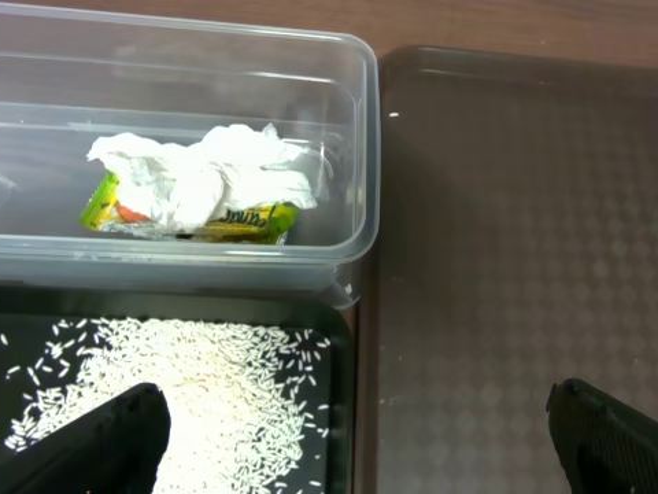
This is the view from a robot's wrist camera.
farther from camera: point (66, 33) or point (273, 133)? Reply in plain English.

It would be point (273, 133).

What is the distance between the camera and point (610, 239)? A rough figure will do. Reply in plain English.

I'd estimate 321 mm.

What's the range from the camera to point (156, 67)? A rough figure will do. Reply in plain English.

279 mm.

